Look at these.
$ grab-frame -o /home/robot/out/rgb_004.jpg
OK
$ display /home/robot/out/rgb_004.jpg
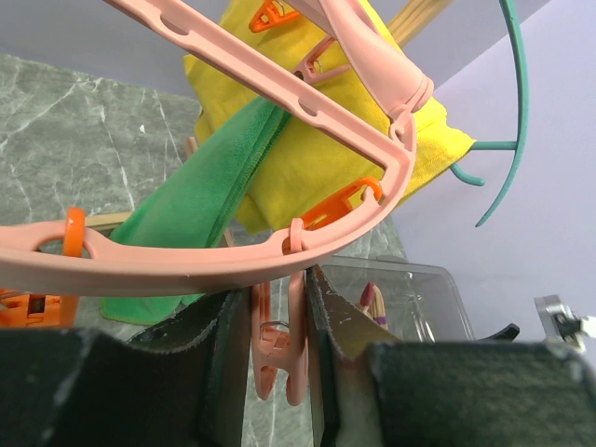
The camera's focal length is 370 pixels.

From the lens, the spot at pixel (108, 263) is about 3in away.
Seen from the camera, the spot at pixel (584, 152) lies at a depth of 26in.
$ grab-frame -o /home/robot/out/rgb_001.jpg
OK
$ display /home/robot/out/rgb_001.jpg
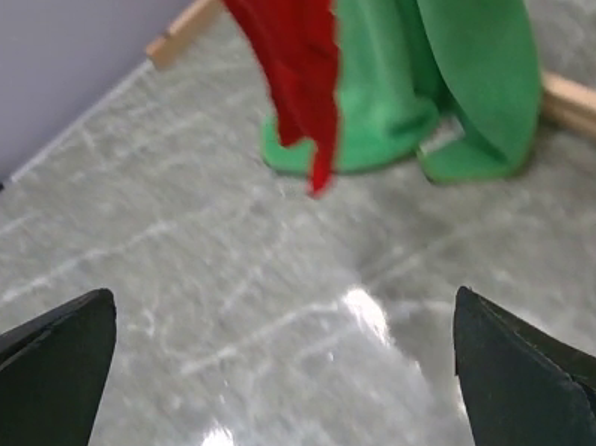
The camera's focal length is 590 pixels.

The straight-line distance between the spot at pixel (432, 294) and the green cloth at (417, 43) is 7in.
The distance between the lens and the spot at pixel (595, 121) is 15in.
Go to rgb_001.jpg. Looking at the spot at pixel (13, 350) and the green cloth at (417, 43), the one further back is the green cloth at (417, 43).
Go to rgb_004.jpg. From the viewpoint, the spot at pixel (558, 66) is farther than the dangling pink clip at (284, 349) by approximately 22in.
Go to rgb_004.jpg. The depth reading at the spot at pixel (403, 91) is 8in.
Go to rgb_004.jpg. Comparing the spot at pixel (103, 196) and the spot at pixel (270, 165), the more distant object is the spot at pixel (103, 196).
